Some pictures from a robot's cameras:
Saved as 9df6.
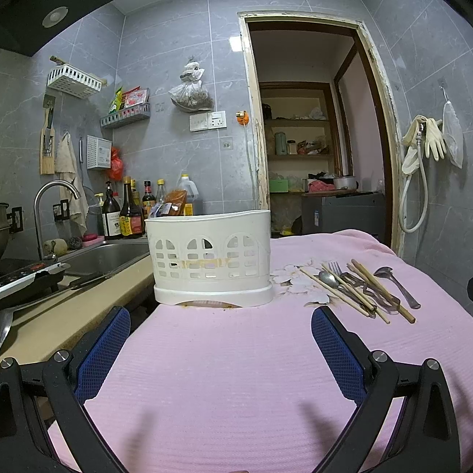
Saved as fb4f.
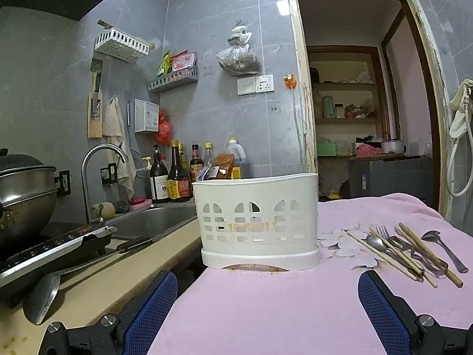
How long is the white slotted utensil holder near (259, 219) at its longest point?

17.4 cm

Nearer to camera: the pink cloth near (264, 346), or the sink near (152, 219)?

the pink cloth

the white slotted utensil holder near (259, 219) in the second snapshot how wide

11.9 cm

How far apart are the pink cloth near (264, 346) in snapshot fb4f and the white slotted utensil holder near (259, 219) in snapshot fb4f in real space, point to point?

16.8 cm

